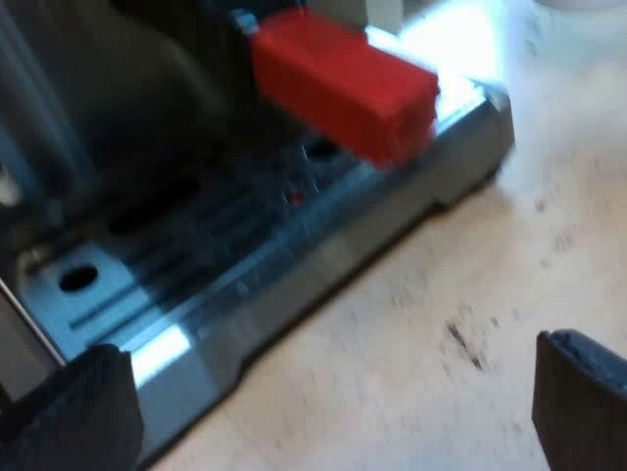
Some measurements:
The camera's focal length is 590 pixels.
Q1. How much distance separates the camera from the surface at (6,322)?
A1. 276 mm.

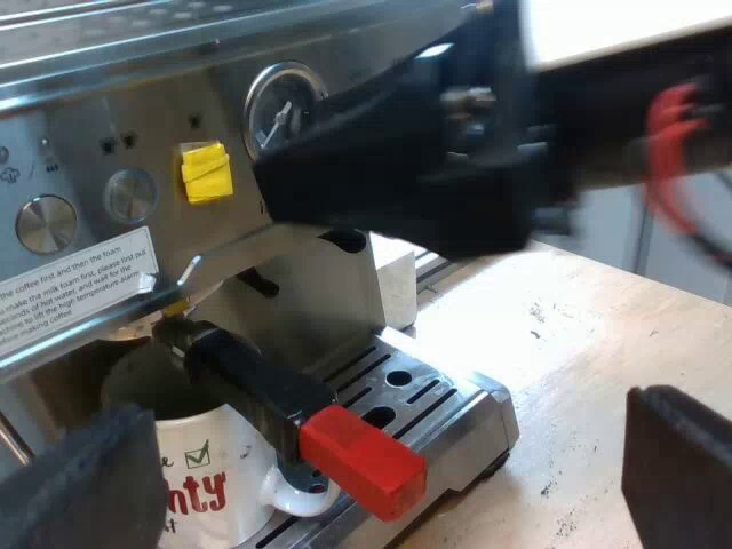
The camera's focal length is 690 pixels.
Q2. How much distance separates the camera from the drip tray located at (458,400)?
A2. 470 mm.

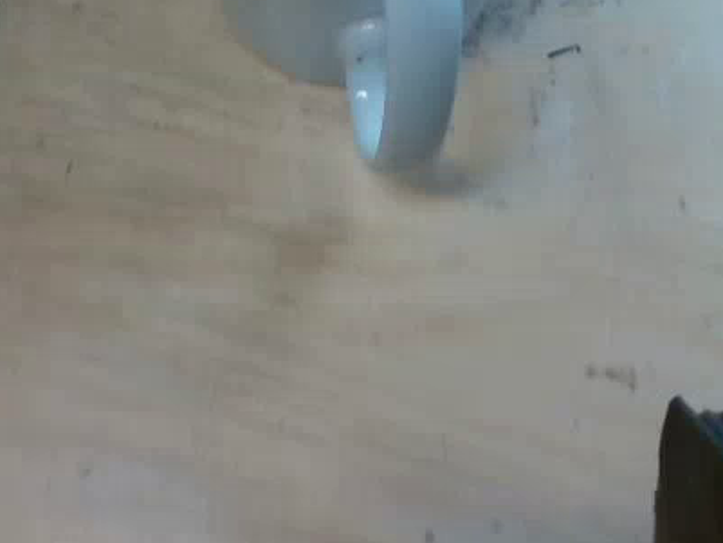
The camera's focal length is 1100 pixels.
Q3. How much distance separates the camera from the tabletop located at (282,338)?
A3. 284 mm.

